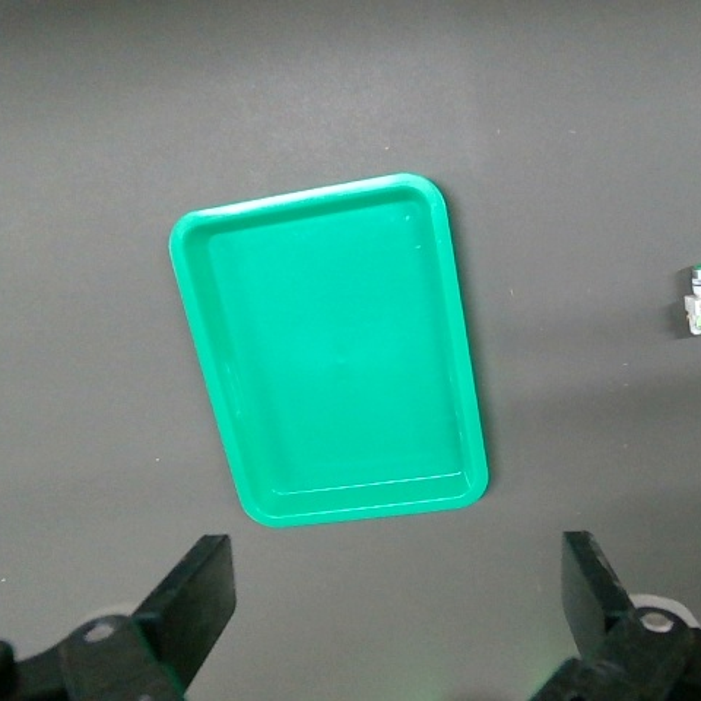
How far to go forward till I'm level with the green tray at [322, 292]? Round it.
0.40 meters
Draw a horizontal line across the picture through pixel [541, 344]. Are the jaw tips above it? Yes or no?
no
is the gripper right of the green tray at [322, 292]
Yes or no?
yes
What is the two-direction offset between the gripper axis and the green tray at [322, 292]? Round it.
left by 0.10 meters and up by 0.09 meters
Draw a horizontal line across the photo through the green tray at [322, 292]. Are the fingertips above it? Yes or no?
no
